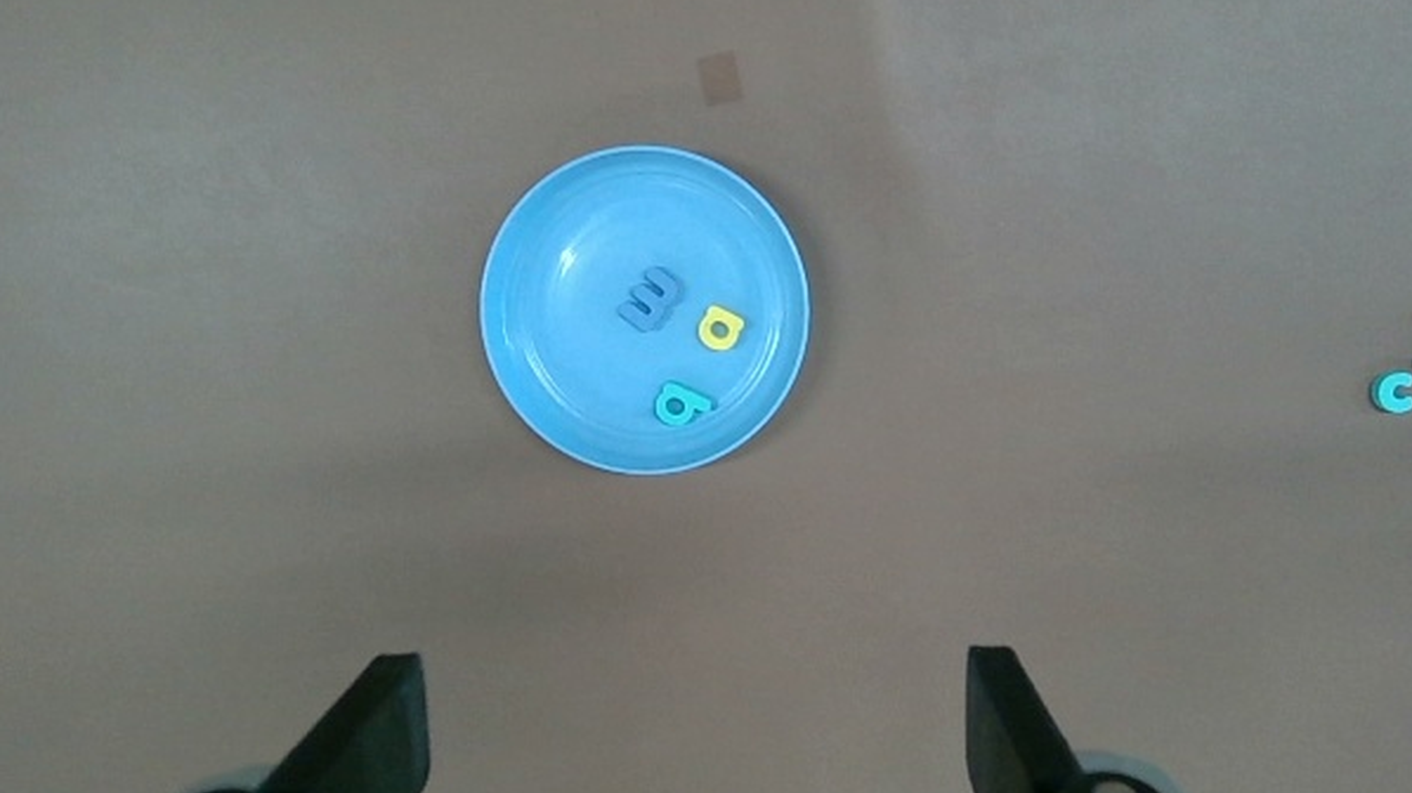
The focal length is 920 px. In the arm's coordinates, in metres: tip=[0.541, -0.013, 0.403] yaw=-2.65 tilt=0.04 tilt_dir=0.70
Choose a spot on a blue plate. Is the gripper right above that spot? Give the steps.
Blue plate: at (551, 251)
Going straight down, the gripper lands at: (768, 360)
Gap right in the image ≈ -0.131 m
Gap up in the image ≈ 0.069 m
Image right, in the arm's axes = (cos(yaw), sin(yaw)) = (cos(-2.65), sin(-2.65)) = (-0.882, -0.472)
Image up, in the arm's axes = (-sin(yaw), cos(yaw)) = (0.472, -0.882)
Move = gap right × image right + gap up × image up = -0.131 × (-0.882, -0.472) + 0.069 × (0.472, -0.882) = (0.148, 0.001) m
Goal = tip + move = (0.541, -0.013) + (0.148, 0.001) = (0.689, -0.012) m
Length of the move = √(0.148² + 0.001²) = 0.148 m
Lined up (within 0.02 m)? 0.148 ≥ 0.02, so no
